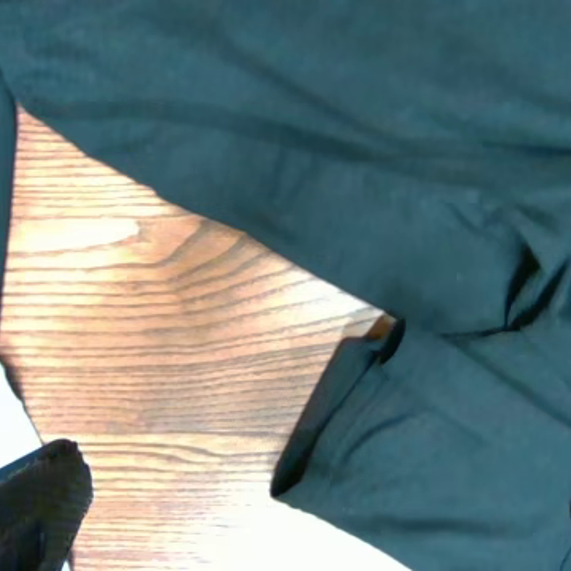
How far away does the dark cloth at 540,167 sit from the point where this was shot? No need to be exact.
0.28 m
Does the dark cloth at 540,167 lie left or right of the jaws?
right
